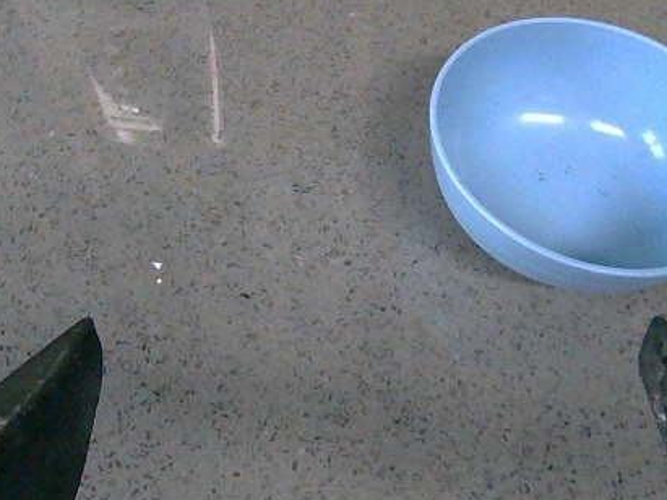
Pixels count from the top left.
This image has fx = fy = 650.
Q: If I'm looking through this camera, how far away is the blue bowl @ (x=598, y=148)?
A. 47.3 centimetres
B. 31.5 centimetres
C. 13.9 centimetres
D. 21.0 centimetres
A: B
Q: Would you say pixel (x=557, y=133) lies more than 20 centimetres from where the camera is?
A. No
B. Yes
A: B
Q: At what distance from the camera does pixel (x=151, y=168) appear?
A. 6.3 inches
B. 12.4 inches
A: B
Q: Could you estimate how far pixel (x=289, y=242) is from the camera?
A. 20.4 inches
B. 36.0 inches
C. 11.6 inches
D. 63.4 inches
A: C
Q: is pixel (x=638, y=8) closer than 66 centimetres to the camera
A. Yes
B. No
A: A
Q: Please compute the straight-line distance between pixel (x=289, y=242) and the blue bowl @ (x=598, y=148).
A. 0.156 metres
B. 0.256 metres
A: A
